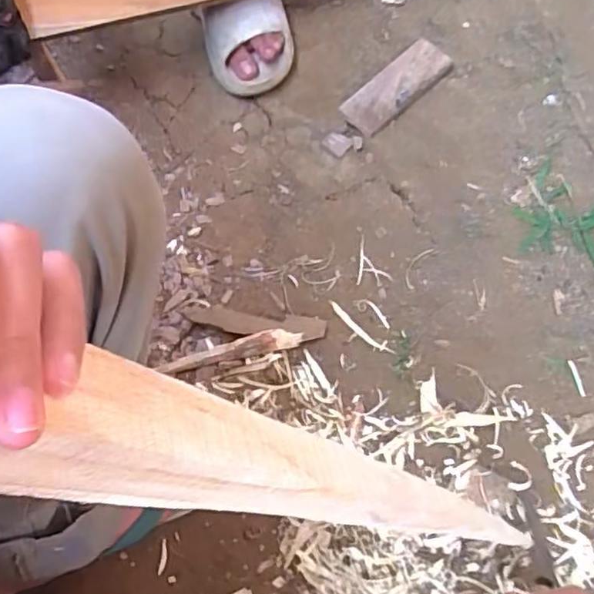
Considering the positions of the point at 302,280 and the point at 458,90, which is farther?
the point at 458,90

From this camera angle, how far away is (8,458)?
0.558ft

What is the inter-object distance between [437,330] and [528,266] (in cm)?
14.9

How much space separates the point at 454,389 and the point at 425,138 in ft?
1.11

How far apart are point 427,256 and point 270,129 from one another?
27.3 cm

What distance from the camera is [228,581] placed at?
23.44 inches

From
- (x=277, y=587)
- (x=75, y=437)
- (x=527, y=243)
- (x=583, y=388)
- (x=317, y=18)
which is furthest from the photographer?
(x=317, y=18)

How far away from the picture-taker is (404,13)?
899 millimetres

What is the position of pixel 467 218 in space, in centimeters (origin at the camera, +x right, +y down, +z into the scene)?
(21.3, -9.9, 79.3)

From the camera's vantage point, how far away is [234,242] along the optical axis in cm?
77.4

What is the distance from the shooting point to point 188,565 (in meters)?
0.60

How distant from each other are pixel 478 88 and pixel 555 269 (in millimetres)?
272

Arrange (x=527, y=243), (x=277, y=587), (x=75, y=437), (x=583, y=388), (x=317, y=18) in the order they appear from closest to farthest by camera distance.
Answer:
(x=75, y=437), (x=277, y=587), (x=583, y=388), (x=527, y=243), (x=317, y=18)

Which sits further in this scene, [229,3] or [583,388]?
[229,3]

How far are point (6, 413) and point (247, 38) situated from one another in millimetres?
767

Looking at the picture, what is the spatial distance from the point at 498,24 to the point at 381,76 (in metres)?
0.19

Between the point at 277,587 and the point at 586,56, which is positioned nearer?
the point at 277,587

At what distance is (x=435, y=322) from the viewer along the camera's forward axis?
0.74 meters

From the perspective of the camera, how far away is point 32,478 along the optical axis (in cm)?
18.4

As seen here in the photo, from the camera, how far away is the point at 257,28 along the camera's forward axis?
0.81 metres

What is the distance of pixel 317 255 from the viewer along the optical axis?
0.77 meters

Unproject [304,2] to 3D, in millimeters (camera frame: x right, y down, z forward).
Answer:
(11, -446, 928)

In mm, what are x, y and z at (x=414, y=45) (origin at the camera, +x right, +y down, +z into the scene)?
(161, -349, 862)
